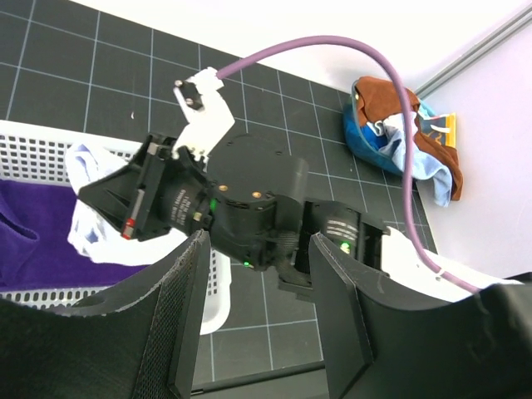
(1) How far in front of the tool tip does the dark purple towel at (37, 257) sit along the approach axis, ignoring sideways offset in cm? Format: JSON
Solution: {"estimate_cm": 13.5}
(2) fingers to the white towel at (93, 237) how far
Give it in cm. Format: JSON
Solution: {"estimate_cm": 24.4}
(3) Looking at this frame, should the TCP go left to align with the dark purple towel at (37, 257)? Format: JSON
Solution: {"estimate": true}
